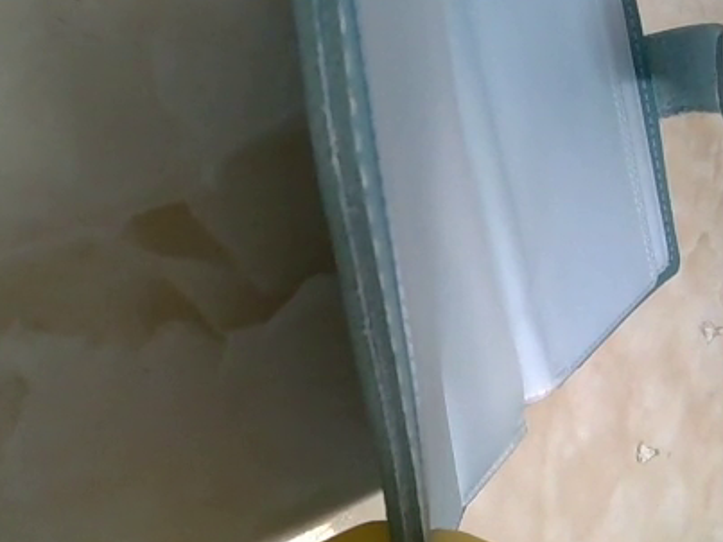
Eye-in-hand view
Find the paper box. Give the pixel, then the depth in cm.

No paper box in view, so I can't say.

The marbled table at 61,232 — depth? Use a full sentence.

Looking through the camera, the marbled table at 61,232 is about 9.0cm away.

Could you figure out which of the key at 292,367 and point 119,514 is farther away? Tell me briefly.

I can't tell, because I don't see any key.

What's the z-distance of point 573,347 from the camera? Tell me briefly.

The z-distance from the camera to point 573,347 is 15.6cm.

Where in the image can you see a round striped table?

This image doesn't seem to have a round striped table in it.

How far from the camera would you say the card holder at 510,178 is? Use a full sentence.

The card holder at 510,178 lies at roughly 13.5cm from the camera.

